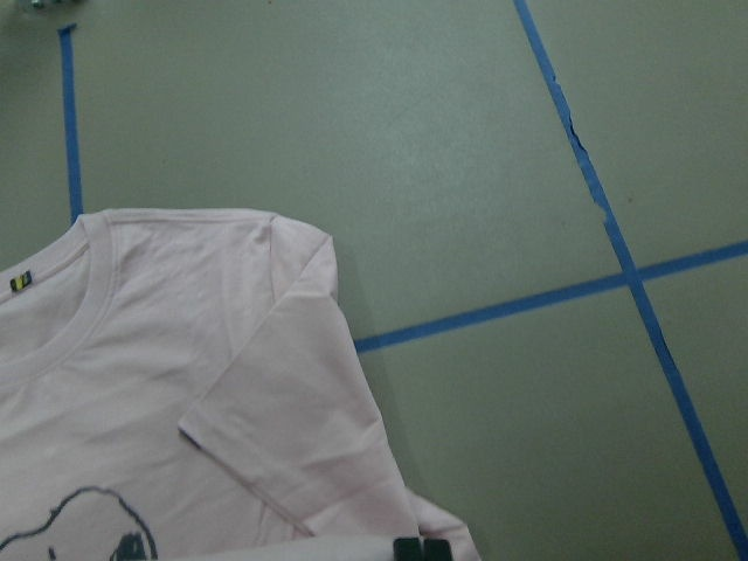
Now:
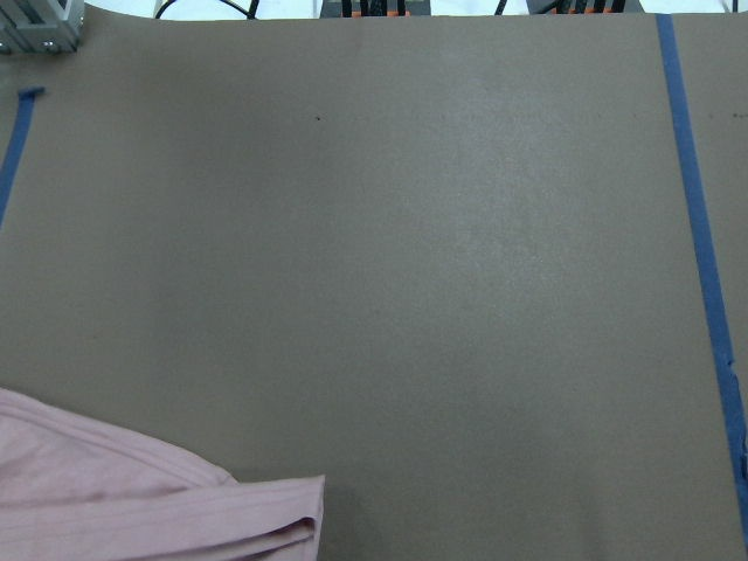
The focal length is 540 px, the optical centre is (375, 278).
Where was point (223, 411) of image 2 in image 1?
[263, 180]
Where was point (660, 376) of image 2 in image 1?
[521, 97]
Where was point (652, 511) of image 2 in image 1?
[530, 166]
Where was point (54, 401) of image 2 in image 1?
[152, 202]
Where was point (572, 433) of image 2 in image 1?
[476, 139]
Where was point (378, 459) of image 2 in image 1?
[365, 181]
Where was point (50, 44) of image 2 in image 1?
out of view
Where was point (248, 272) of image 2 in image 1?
[254, 101]
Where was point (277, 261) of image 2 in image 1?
[271, 90]
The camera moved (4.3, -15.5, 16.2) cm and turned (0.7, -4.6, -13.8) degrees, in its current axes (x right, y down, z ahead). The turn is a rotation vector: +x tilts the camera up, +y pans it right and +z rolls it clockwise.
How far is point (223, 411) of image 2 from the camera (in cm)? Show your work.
Match in image 1: (263, 180)
Lens distortion: small
Corrected for the turn = (263, 180) rotated by (-0.7, 4.6, 13.8) degrees = (333, 169)
Disparity in y = 169 − 411 = -242 px
Pixels from centre = 169 − 278 = -109 px
Depth = (focal length × move down − pixels from centre × move ahead) ÷ disparity = (540 × (-15.5) − (-109) × 16.2) ÷ (-242) = (-8370 − (-1765.8)) ÷ (-242) = -6604.2 ÷ (-242) = 27.3 cm
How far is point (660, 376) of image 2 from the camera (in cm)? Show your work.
Match in image 1: (521, 97)
Lens distortion: small
Corrected for the turn = (521, 97) rotated by (-0.7, 4.6, 13.8) degrees = (607, 145)
Disparity in y = 145 − 376 = -231 px
Pixels from centre = 145 − 278 = -133 px
Depth = (focal length × move down − pixels from centre × move ahead) ÷ disparity = (540 × (-15.5) − (-133) × 16.2) ÷ (-231) = (-8370 − (-2154.6)) ÷ (-231) = -6215.4 ÷ (-231) = 26.9 cm
